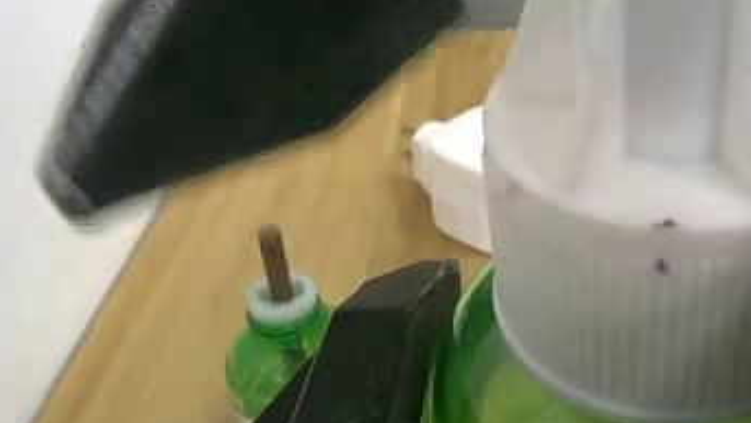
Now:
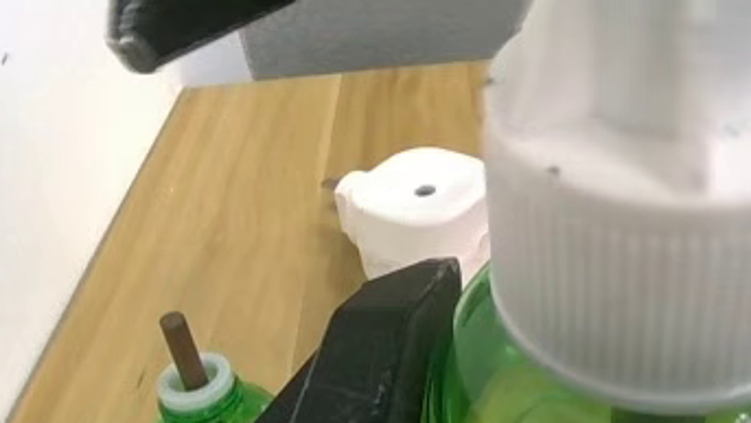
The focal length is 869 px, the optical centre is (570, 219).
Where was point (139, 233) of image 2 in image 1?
hidden
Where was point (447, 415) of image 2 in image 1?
on the gripper
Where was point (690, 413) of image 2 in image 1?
moved
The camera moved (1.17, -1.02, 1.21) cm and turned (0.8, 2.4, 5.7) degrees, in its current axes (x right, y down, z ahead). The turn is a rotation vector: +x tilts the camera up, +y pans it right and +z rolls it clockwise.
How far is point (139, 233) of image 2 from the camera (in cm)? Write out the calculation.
Match in image 1: hidden, so can't triangulate
Depth ≈ 41.0 cm
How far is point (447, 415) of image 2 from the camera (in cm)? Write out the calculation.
Match in image 1: it moves with the camera, so can't triangulate
Depth ≈ 6.9 cm
